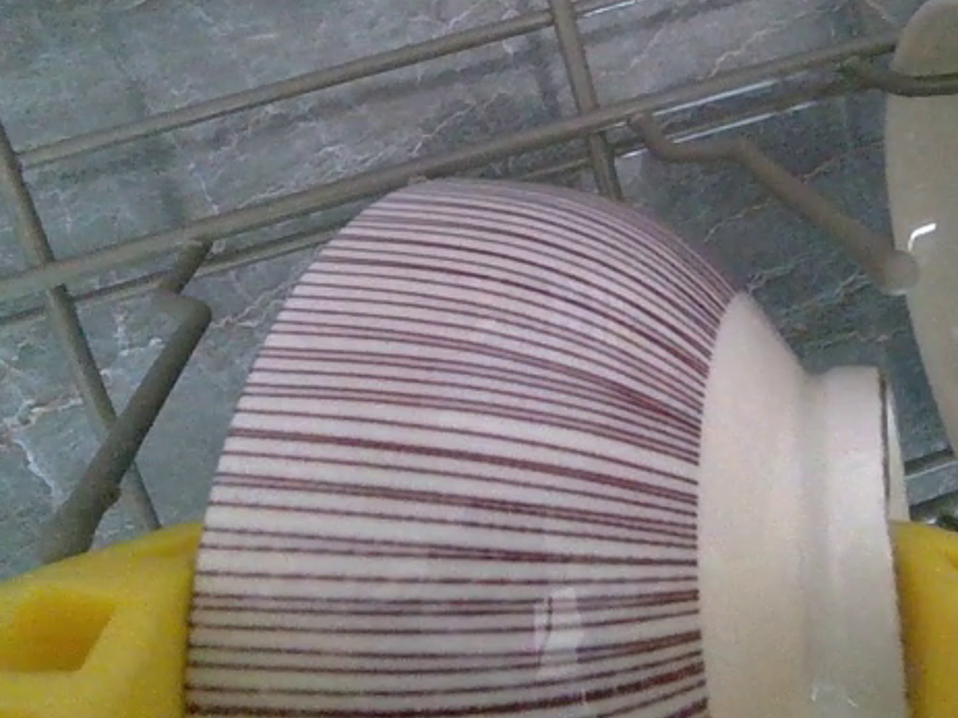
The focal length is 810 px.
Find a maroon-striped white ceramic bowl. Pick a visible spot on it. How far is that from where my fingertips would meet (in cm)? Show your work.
Where the fingertips would meet: at (586, 556), depth ≈ 9.3 cm
Maroon-striped white ceramic bowl: at (454, 425), depth ≈ 7.7 cm
Forward = object depth - fingertip depth = 7.7 - 9.3 = -1.6 cm
Right of the fingertips ≈ -1.3 cm
Down from the fingertips ≈ -1.9 cm
Distance = √(forward² + right² + down²) = √((-1.6)² + (-1.3)² + (-1.9)²) = 2.8 cm
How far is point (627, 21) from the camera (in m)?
0.19
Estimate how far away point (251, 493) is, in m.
0.07
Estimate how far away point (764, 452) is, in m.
0.09
